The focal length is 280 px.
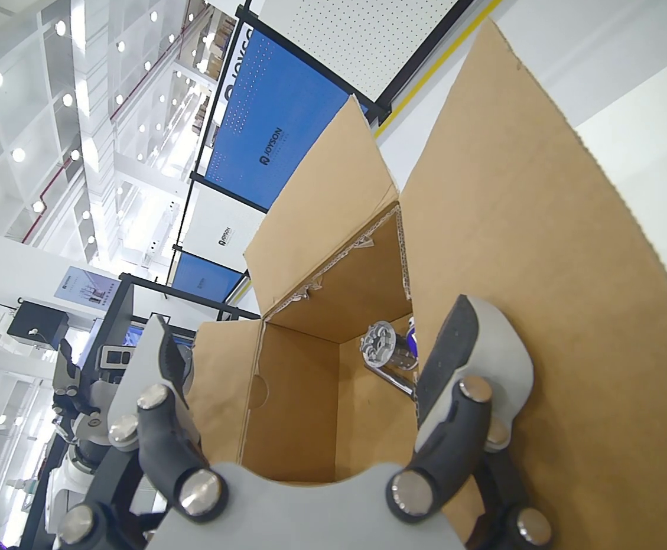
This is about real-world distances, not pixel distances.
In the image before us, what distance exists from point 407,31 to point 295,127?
93.6 centimetres

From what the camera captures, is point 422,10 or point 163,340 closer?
point 163,340

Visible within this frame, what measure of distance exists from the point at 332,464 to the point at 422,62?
87.73 inches

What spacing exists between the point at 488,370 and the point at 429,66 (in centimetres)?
220.6

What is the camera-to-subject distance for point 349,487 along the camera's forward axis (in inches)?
2.27

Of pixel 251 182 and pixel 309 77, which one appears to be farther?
pixel 251 182

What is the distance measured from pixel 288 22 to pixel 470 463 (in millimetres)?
2199

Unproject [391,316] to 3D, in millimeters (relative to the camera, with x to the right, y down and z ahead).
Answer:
(80, 66, 411)

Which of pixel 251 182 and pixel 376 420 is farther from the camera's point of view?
pixel 251 182

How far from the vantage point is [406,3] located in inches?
61.33

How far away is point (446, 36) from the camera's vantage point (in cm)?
169.1

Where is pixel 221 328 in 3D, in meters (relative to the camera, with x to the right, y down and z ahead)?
(-0.184, 0.092, 0.447)

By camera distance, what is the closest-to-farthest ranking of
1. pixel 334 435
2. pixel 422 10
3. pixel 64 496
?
pixel 64 496 → pixel 334 435 → pixel 422 10

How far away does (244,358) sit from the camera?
0.414m

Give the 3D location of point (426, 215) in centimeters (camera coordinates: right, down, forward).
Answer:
(5.5, -3.3, 17.4)

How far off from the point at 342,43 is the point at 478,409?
7.182 ft

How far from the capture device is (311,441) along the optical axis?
1.292ft

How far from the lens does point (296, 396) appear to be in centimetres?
41.3

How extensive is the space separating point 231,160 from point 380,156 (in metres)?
2.433

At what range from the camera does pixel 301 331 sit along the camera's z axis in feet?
1.512

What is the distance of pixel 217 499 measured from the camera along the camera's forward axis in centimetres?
5.1

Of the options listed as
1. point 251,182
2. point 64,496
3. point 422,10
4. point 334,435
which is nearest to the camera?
point 64,496

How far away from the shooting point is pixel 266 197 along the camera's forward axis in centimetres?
266.5
